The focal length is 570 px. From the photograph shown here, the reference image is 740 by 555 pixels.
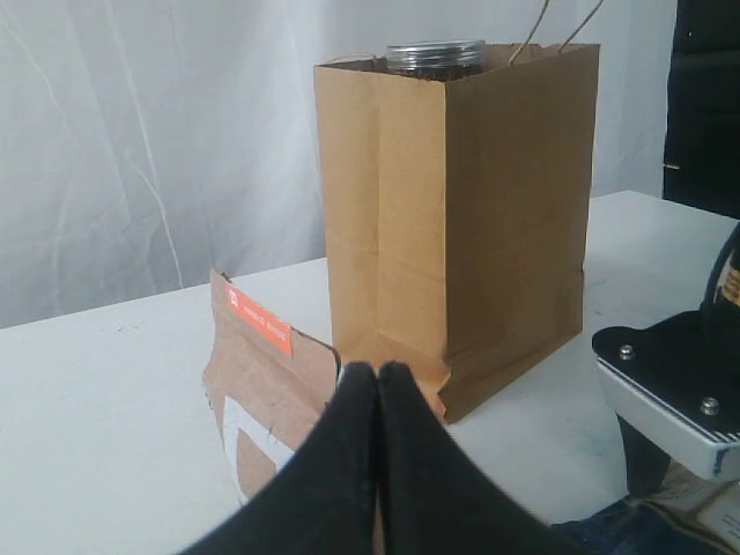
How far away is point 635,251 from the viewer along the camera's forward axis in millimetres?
762

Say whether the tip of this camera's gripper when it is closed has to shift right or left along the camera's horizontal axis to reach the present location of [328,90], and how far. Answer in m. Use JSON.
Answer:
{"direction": "left", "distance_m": 0.030}

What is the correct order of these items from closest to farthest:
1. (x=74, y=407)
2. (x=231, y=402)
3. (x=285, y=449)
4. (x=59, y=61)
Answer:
(x=285, y=449) < (x=231, y=402) < (x=74, y=407) < (x=59, y=61)

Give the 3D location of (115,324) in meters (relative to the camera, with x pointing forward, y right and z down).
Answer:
(0.653, -0.289, 0.082)

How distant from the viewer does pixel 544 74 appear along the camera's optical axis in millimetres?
381

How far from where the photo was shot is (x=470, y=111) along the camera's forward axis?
339mm

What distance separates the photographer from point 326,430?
0.088 m

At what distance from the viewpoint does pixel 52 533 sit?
36.8 centimetres

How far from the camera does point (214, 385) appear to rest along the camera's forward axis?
32.7 cm

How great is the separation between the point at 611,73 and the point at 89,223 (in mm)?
850

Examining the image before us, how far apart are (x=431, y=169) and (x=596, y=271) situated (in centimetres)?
43.1

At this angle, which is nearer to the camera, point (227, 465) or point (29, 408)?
point (227, 465)

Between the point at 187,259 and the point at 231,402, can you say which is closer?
the point at 231,402

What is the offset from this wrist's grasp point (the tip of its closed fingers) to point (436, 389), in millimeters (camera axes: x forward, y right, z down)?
(310, 49, 71)

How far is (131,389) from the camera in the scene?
1.720 feet

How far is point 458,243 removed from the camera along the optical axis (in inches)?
14.79

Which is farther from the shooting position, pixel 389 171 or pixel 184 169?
pixel 184 169

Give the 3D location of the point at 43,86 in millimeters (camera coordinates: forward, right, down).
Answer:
(692, -391, -199)

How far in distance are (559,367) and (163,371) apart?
369 millimetres

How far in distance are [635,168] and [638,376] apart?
91.4 centimetres

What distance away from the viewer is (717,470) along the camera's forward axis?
220 mm

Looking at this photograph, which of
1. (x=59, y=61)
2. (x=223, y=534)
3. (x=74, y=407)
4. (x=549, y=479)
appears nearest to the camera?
(x=223, y=534)

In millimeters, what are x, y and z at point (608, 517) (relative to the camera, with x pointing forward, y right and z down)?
(332, 138, 153)

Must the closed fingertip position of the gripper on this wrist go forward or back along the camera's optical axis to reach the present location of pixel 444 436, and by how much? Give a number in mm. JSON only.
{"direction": "back", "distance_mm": 32}

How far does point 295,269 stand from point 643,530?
0.529 metres

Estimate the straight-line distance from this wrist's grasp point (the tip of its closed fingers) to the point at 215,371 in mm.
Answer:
229

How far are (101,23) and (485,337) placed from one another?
0.594m
